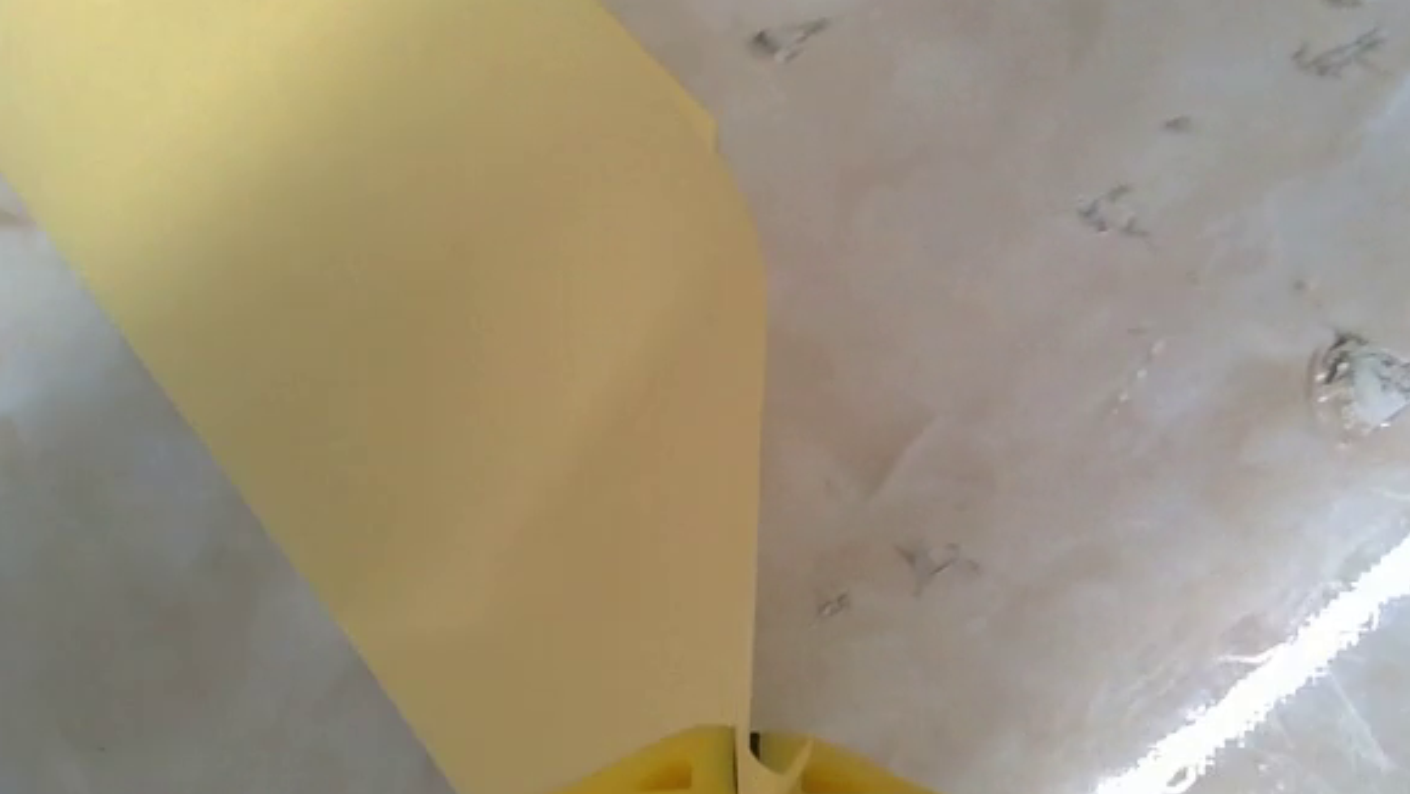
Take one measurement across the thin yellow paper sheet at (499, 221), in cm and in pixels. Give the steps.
Physical size ~ 9.5 cm
Endpoints: (205, 438), (678, 90)
Size in pixels = sqrt((678 - 205)**2 + (438 - 90)**2) = 587 px
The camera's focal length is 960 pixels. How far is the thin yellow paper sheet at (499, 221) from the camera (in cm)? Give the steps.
Depth = focal length * physical size / size in pixels = 960 * 9.5 / 587 = 15.5 cm
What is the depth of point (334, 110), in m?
0.149
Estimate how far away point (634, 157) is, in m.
0.144
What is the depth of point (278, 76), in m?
0.151
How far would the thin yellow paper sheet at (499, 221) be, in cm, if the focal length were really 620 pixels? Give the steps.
Depth = focal length * physical size / size in pixels = 620 * 9.5 / 587 = 10.0 cm
